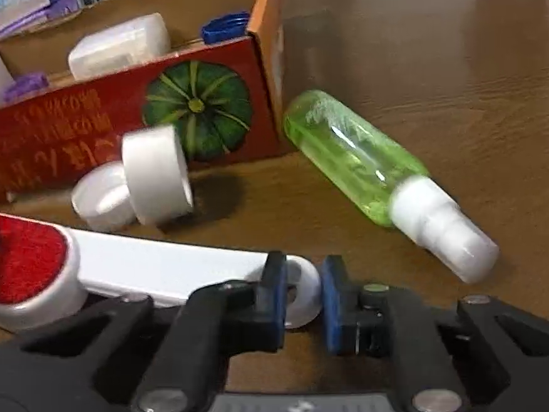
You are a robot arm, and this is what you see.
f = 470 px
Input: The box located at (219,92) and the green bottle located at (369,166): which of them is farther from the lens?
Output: box
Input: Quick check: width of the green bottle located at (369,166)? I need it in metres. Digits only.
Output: 0.031
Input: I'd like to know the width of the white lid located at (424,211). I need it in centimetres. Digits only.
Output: 1.8
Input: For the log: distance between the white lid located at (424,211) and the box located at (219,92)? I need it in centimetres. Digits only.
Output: 12.0
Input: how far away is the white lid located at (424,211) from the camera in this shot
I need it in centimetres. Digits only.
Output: 16.5
